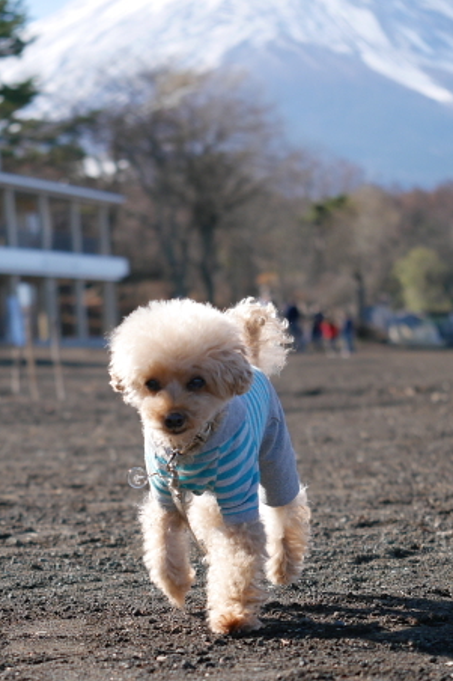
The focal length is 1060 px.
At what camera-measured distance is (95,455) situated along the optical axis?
11.3 meters

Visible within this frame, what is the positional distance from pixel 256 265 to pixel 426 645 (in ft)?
195

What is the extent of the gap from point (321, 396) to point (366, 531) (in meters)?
13.1

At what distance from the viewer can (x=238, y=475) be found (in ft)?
14.3

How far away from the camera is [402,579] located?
513 centimetres

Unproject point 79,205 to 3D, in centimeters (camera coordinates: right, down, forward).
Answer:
(-743, -678, 5356)

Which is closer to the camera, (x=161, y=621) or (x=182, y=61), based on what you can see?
(x=161, y=621)

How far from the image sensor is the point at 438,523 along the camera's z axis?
6607 mm

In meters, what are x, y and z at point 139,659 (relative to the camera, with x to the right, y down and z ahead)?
(-0.32, 1.18, 3.88)

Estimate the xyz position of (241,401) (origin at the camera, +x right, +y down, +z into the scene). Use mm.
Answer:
(65, 265, 4606)

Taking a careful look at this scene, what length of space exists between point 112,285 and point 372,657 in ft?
170

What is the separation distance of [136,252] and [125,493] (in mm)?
54669

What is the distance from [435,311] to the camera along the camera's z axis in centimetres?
6849

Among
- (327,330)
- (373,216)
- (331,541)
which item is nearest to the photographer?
(331,541)

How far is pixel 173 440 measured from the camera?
430 centimetres

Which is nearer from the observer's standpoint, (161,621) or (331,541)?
(161,621)

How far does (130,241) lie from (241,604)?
2325 inches

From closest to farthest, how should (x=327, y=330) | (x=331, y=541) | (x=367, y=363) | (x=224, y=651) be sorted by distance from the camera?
(x=224, y=651) < (x=331, y=541) < (x=367, y=363) < (x=327, y=330)

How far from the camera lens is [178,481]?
445 cm

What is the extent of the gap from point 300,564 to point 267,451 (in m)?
0.63

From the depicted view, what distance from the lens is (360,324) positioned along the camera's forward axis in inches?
2230

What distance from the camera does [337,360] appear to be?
35873 mm

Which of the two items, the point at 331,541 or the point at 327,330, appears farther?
the point at 327,330
